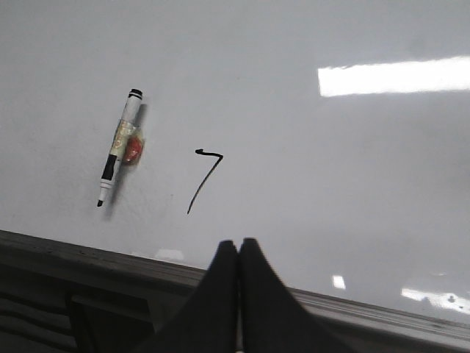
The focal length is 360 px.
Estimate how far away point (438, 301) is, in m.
0.270
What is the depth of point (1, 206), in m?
0.473
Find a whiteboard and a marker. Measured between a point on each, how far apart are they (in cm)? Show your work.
Whiteboard: pixel (348, 184), depth ≈ 31.4 cm
Marker: pixel (125, 130), depth ≈ 39.8 cm
Gap in the image plane ≈ 22.8 cm
Depth gap = 39.8 − 31.4 = 8.4 cm
Straight-line distance = √(gap in the image plane² + depth gap²) = √(22.8² + 8.4²) = 24.3 cm
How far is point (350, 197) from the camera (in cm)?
31.1
